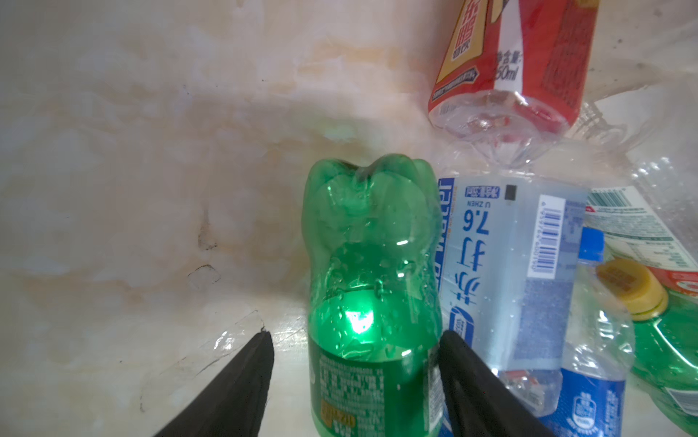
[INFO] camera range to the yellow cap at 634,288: 14.0 centimetres
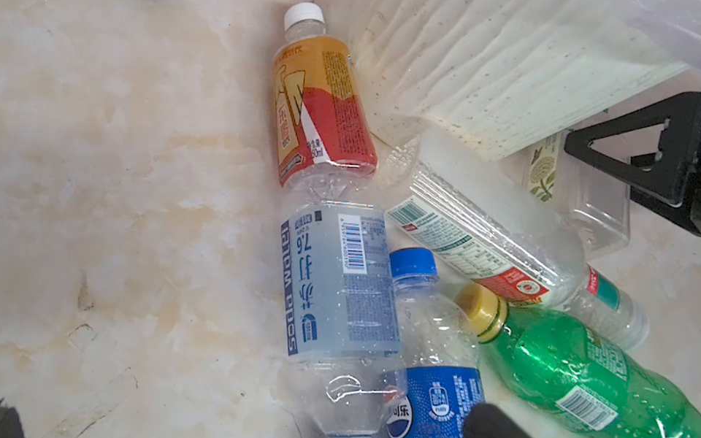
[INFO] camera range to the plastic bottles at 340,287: 27.5 centimetres
